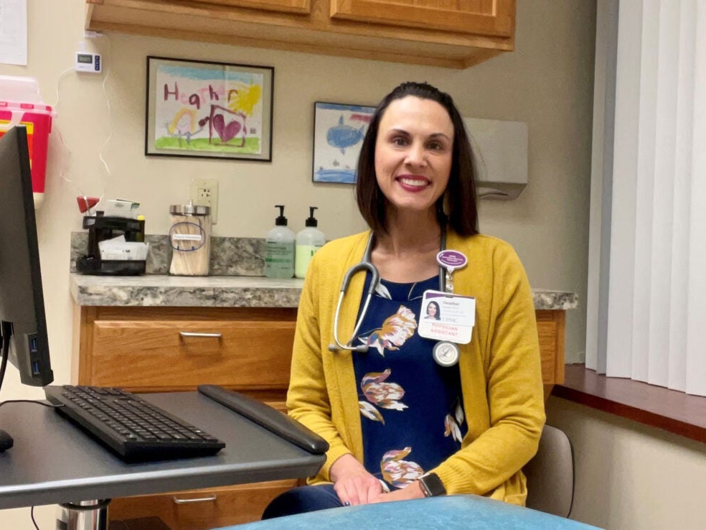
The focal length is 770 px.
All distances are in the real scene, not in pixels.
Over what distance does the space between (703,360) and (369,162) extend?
1057mm

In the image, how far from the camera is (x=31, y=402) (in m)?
1.20

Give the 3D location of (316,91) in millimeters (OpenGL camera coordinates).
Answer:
(-117, 560, -2488)

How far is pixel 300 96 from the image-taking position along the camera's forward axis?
97.3 inches

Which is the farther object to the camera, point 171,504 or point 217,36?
point 217,36

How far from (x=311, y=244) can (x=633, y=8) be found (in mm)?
1210

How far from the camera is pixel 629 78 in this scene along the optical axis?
2336 millimetres

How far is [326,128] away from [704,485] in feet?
4.87

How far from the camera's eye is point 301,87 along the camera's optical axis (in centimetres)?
247

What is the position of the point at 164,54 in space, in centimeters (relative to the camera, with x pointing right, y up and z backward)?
(-57, 64, -233)

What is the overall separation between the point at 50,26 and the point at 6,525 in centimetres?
143

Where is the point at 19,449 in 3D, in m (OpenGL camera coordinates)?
(-0.40, -0.22, -0.92)

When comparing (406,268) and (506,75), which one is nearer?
(406,268)

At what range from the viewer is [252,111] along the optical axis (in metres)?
2.41

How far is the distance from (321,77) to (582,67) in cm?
96

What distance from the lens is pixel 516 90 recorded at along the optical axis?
2.69 metres

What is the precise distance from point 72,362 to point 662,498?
1.59m

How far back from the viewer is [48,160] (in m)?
2.25

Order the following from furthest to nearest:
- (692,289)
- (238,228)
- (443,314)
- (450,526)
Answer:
(238,228), (692,289), (443,314), (450,526)

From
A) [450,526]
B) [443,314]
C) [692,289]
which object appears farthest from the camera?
[692,289]

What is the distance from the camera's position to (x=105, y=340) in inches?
69.6

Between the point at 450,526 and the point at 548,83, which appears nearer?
the point at 450,526

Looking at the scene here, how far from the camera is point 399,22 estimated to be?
2199 mm
